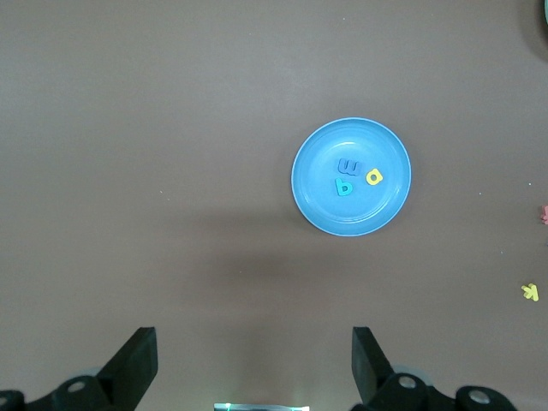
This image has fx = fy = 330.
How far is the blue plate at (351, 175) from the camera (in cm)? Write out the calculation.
Physical size ≈ 19.6 cm
Edge pixels: (351, 117), (351, 235)
Size in the image = 235 - 117 = 118 px
Distance from the camera = focal length * physical size / size in the image = 330 * 19.6 / 118 = 54.8 cm
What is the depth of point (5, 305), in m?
0.634
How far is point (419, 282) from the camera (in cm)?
60.9
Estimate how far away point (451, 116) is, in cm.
54.6
